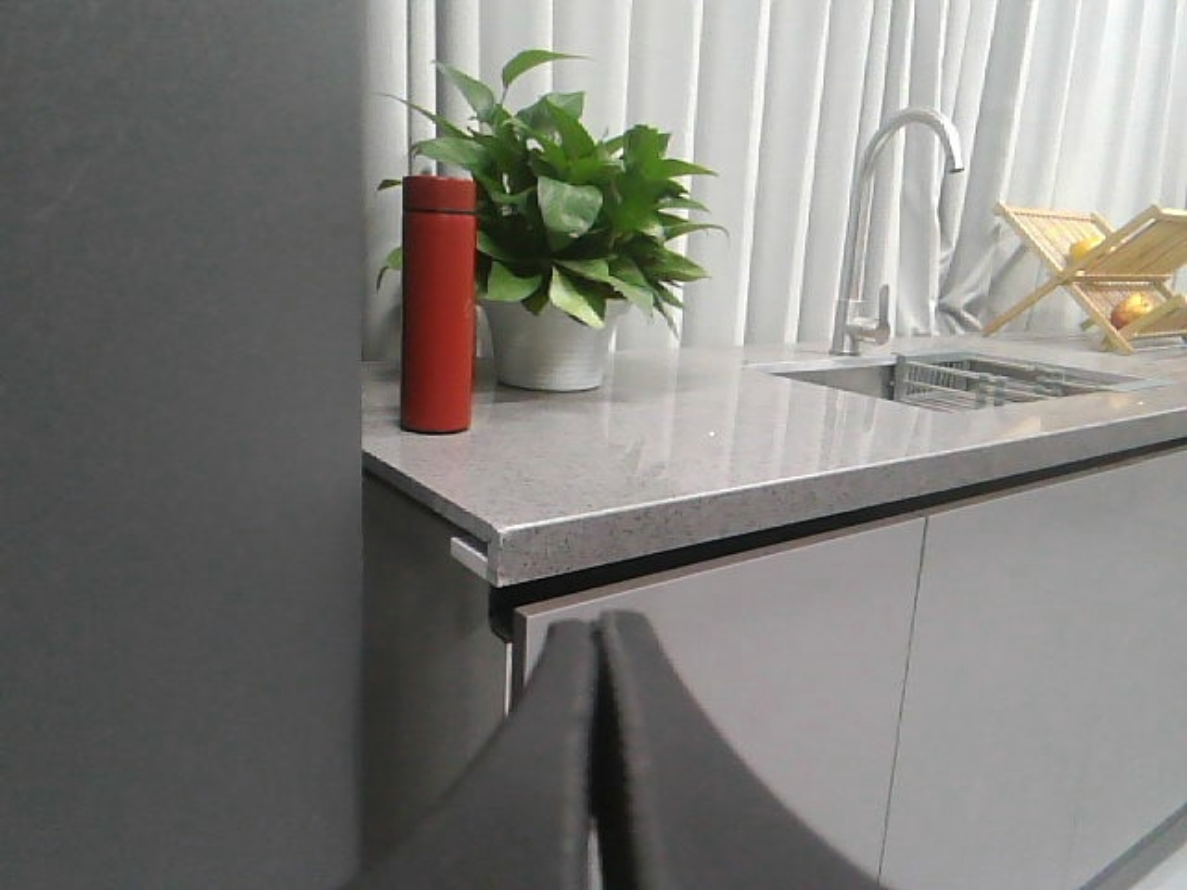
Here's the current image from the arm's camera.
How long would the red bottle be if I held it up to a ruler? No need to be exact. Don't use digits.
twenty-four centimetres
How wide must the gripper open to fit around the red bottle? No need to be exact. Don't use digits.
seven centimetres
